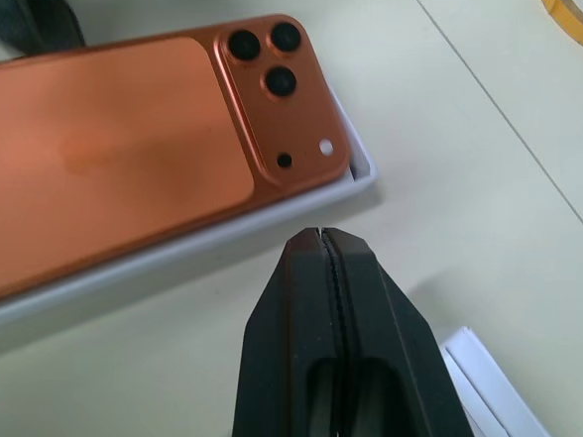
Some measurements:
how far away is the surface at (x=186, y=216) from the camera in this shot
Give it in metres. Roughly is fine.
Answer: 0.14 metres
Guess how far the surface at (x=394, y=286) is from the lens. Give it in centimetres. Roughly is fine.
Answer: 7 centimetres
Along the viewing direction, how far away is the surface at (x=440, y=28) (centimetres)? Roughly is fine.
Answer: 26 centimetres
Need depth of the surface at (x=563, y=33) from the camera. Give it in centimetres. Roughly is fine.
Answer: 30 centimetres
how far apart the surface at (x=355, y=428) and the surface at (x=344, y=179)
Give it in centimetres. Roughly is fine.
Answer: 13 centimetres
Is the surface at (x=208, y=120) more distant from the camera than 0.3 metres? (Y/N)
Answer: N
